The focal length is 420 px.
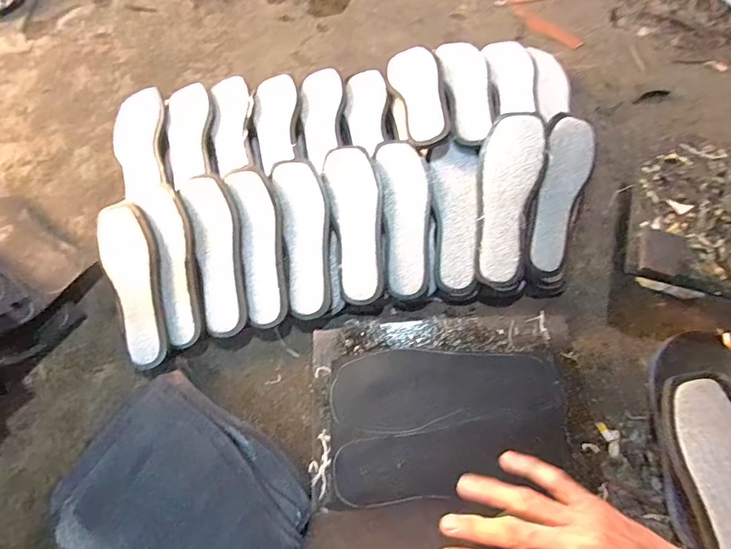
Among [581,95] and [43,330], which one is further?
[581,95]

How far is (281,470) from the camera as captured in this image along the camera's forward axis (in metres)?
0.507

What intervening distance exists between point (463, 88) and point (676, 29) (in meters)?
0.445

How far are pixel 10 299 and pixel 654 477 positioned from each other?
858 mm

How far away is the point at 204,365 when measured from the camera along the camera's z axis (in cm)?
58.8

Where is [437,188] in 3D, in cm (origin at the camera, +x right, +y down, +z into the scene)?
(10.5, -12.5, 61.6)

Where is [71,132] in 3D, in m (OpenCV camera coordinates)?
(-0.512, -0.247, 0.736)

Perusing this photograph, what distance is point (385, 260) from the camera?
599mm

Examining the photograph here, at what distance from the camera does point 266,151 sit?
0.660 metres

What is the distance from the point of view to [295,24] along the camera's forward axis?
2.667ft

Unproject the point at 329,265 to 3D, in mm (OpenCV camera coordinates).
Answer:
(-51, -13, 604)

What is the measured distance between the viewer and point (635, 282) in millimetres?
620

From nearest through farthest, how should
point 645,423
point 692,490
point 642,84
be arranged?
point 692,490 → point 645,423 → point 642,84

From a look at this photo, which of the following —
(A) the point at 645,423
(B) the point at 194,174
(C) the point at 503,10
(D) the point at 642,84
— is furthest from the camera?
(C) the point at 503,10

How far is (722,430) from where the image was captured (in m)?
0.490

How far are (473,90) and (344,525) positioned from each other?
615 millimetres

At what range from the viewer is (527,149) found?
57.7cm

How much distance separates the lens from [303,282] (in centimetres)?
59.2

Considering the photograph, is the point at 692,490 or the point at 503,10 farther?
the point at 503,10

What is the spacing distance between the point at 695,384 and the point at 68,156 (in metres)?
0.984

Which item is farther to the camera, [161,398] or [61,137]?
[61,137]

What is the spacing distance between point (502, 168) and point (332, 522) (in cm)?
49.3

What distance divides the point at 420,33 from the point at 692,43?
1.561 feet
